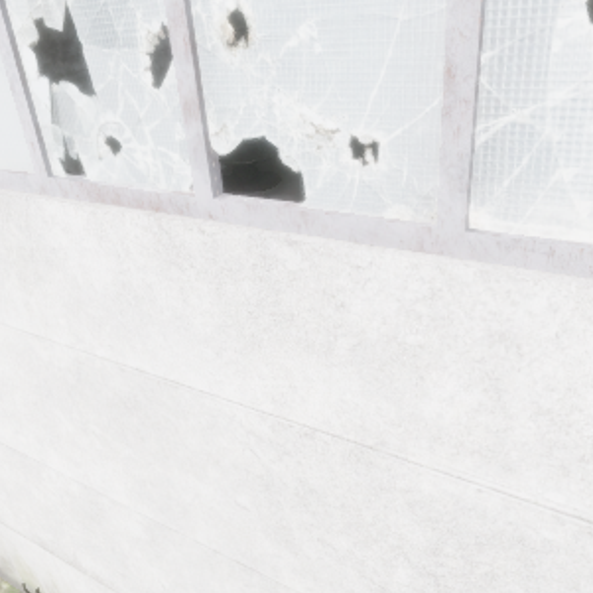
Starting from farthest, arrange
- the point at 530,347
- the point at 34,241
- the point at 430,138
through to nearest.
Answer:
the point at 430,138, the point at 34,241, the point at 530,347

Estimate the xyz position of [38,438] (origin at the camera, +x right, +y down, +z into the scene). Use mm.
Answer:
(-1996, 1104, 4673)

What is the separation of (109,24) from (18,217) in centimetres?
1459

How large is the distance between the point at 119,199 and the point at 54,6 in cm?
1407

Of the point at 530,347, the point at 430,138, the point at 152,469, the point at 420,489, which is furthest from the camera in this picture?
the point at 430,138

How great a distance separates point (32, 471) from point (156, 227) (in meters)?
3.15

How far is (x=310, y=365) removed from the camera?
2.80 metres

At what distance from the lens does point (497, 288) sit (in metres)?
2.18

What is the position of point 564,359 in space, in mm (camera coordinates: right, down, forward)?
(895, 222, 2162)

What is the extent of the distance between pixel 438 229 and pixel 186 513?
2.66 metres

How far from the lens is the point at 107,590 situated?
5.33 meters

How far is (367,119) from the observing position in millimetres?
17713

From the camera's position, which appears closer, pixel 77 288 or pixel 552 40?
pixel 77 288

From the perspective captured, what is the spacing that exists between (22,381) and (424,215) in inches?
428

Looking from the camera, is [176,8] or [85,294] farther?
[85,294]

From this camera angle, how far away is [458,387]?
2434mm

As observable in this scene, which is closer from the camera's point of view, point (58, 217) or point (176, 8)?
point (176, 8)

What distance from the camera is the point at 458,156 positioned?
213 centimetres

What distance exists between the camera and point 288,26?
20.1 metres

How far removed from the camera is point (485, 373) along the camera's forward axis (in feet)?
7.69

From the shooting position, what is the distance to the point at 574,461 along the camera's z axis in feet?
7.56

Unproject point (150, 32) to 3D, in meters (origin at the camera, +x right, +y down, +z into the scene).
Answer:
(-3.97, -7.00, 17.49)

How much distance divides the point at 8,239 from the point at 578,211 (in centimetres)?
1012
